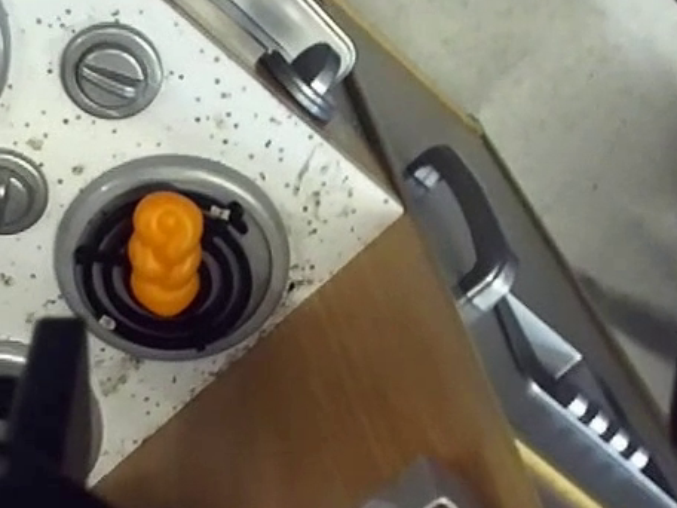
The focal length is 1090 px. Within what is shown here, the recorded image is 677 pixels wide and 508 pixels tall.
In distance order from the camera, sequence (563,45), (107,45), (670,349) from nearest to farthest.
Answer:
(107,45), (563,45), (670,349)

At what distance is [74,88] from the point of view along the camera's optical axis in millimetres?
563

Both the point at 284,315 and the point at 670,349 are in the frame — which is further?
the point at 670,349

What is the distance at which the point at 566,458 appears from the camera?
567 mm

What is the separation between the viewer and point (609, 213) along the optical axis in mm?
1300

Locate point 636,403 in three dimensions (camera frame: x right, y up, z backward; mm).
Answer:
(197, -100, -765)

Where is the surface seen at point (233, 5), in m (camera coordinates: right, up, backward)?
(-0.066, 0.155, -0.672)

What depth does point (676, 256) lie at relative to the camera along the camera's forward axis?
133.9 centimetres

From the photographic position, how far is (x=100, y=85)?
0.555 m

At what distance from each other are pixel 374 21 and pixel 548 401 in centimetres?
64.4

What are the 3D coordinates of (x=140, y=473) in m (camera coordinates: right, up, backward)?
(-0.122, -0.135, -0.662)

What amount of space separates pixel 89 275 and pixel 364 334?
158 mm

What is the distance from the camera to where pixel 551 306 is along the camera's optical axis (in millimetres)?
777

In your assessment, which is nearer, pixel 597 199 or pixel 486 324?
pixel 486 324

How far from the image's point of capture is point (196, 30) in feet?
1.829

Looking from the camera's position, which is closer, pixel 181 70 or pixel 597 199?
pixel 181 70

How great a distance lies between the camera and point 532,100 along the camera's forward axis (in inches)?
47.93

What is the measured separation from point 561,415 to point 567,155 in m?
0.698

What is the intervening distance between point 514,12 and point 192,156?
666mm

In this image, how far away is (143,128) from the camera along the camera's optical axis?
581 mm

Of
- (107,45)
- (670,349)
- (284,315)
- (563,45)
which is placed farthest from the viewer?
(670,349)

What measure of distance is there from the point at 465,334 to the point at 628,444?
6.55 inches

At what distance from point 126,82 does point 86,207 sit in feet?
0.261
